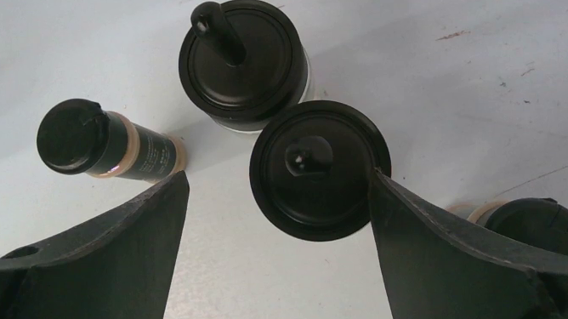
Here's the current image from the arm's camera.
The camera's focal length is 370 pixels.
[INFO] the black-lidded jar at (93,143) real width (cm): 3.8
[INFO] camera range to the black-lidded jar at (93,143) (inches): 7.4
